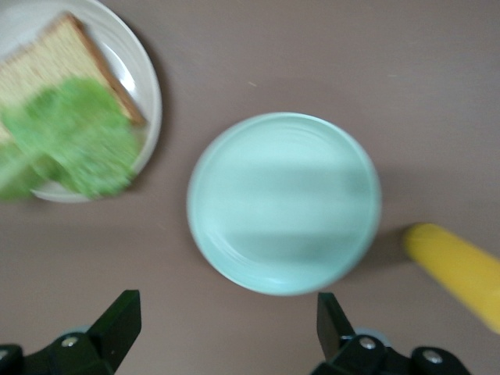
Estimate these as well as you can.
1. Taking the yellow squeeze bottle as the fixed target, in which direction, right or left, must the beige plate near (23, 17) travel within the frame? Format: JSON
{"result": "right"}
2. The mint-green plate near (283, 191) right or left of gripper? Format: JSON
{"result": "right"}
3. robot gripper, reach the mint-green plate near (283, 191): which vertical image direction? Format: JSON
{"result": "up"}
